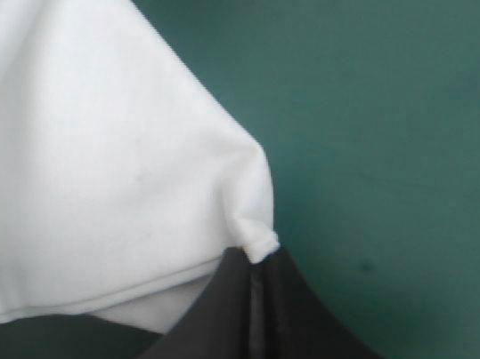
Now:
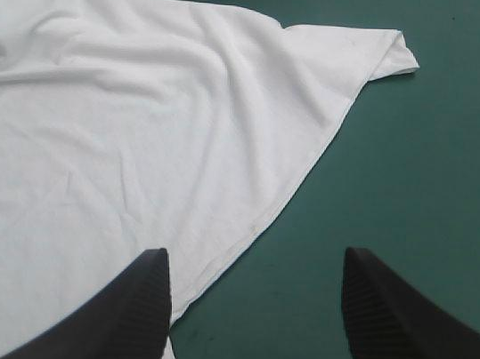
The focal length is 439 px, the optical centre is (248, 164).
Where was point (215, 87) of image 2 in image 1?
out of view
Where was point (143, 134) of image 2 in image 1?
out of view
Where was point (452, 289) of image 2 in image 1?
out of view
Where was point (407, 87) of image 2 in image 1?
out of view
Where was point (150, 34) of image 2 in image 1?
out of view
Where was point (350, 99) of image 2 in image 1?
out of view
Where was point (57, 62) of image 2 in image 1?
out of view
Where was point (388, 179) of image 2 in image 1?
out of view
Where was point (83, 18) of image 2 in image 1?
out of view
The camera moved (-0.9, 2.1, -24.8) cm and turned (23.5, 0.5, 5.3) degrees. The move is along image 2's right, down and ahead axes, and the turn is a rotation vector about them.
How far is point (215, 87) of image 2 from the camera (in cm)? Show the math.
In image 1: out of view, so can't triangulate
Estimated depth ≈ 43.6 cm
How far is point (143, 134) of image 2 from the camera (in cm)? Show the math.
In image 1: out of view, so can't triangulate
Estimated depth ≈ 40.9 cm
